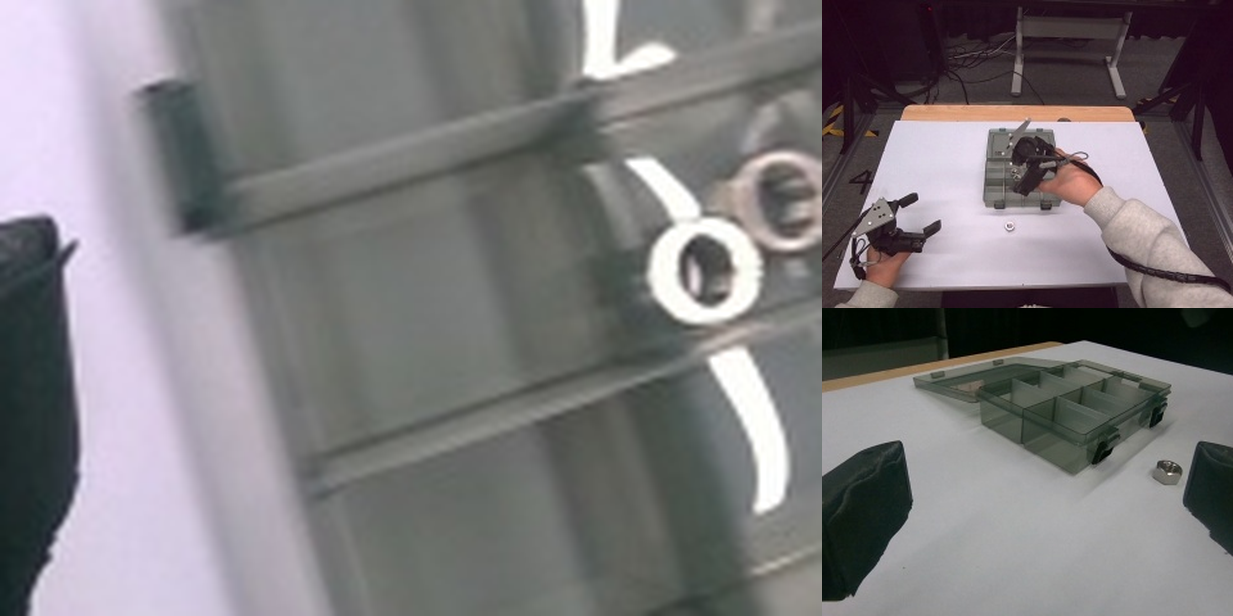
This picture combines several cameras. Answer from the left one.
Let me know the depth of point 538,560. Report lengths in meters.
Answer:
0.228 m, roughly.
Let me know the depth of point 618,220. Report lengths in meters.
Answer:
0.233 m, roughly.
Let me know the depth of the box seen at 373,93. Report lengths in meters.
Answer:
0.230 m, roughly.
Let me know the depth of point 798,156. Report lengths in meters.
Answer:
0.235 m, roughly.
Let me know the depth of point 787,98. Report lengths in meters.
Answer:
0.240 m, roughly.
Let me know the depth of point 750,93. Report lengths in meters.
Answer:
0.239 m, roughly.
